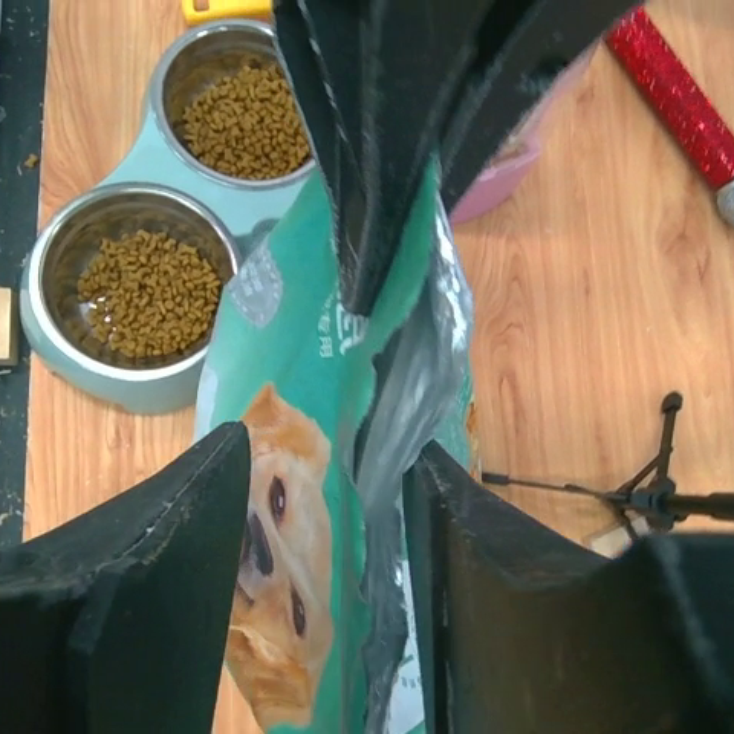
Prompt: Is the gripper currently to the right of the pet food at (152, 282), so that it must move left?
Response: Yes.

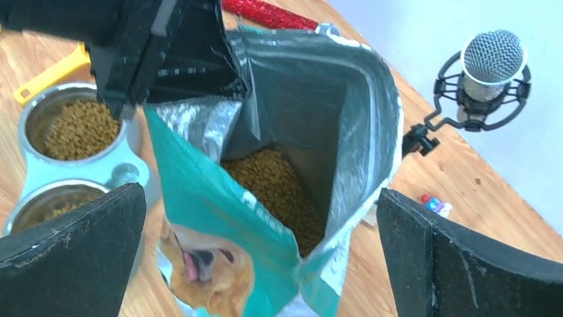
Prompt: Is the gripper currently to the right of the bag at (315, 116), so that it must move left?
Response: No.

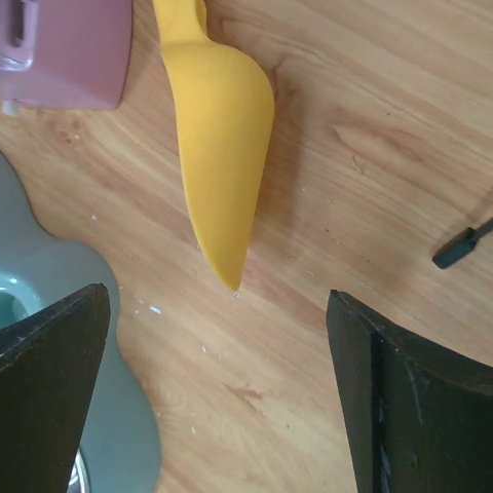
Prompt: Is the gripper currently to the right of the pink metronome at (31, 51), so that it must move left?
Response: Yes.

